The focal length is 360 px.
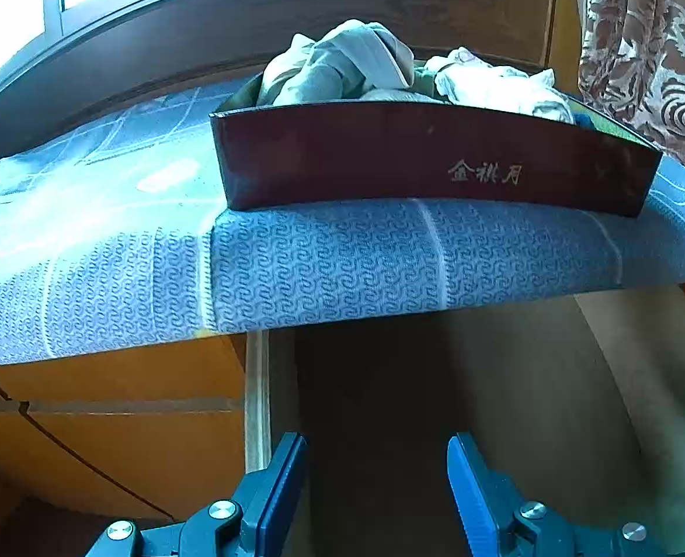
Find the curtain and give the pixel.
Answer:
[659, 36]

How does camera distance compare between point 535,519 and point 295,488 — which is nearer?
point 535,519

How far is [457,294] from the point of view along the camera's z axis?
0.525 feet

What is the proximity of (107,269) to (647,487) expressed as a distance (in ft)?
1.639

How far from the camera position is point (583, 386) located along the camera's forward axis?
325 millimetres

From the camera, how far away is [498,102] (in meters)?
0.188

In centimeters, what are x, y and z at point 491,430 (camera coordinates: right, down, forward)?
(14.6, 14.6, 30.5)

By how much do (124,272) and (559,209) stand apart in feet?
0.783

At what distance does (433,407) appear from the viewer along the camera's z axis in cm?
32.9

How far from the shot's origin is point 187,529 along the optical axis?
60 millimetres

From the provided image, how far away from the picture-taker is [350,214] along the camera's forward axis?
17.0 centimetres

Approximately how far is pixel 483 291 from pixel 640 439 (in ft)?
1.065

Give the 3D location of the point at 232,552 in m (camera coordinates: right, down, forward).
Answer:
(-0.026, 0.057, 0.058)

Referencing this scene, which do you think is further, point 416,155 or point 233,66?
point 233,66

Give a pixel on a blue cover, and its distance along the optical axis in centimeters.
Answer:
(326, 270), 15.8 centimeters

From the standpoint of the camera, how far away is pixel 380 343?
0.390m

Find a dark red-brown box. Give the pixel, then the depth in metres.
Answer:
(431, 159), 0.167 metres

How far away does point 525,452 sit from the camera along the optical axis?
283mm

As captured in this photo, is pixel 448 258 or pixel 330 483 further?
pixel 330 483

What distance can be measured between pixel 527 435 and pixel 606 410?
4.45 inches
